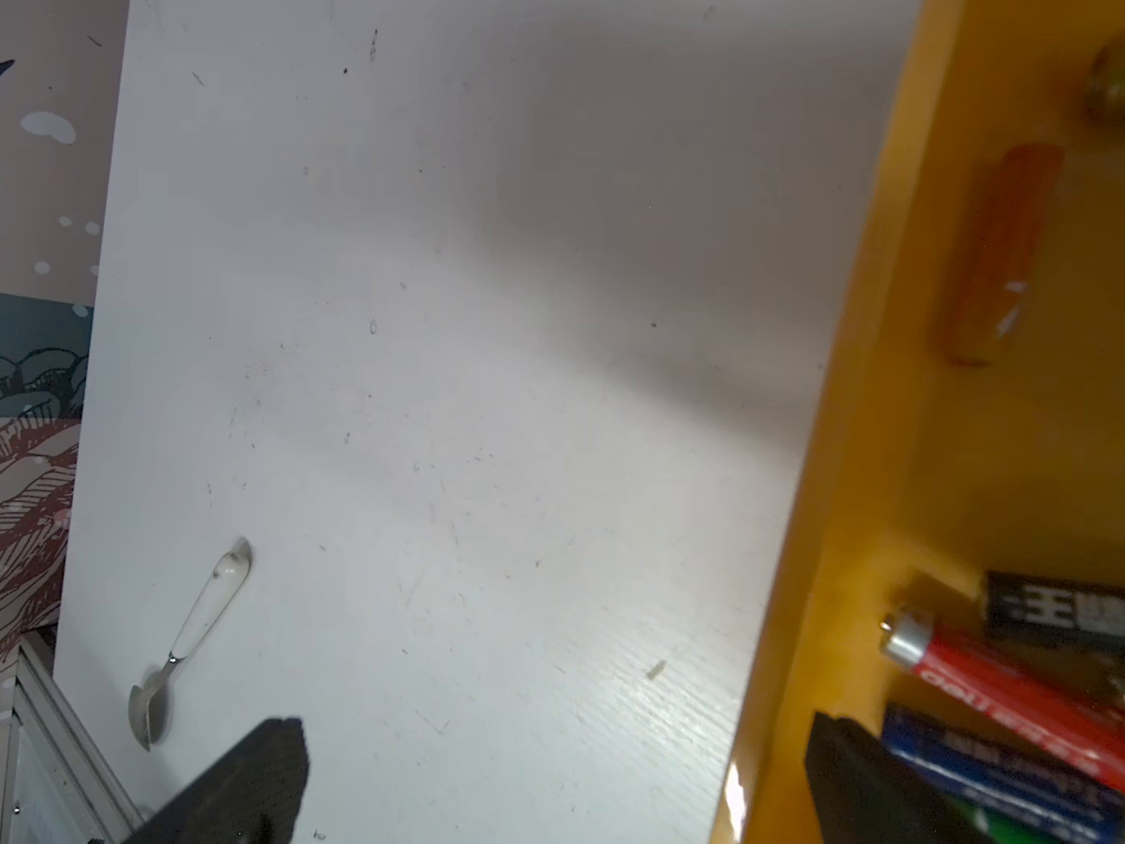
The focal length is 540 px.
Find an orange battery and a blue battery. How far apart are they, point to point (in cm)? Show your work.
Orange battery: pixel (1014, 211), depth ≈ 11.6 cm
Blue battery: pixel (1035, 791), depth ≈ 11.3 cm
Offset in the image plane ≈ 11.6 cm
Depth offset = 11.6 − 11.3 = 0.3 cm
Straight-line distance = √(offset in the image plane² + depth offset²) = √(11.6² + 0.3²) = 11.6 cm
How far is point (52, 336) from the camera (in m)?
0.388
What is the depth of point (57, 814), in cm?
41.0
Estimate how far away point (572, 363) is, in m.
0.176
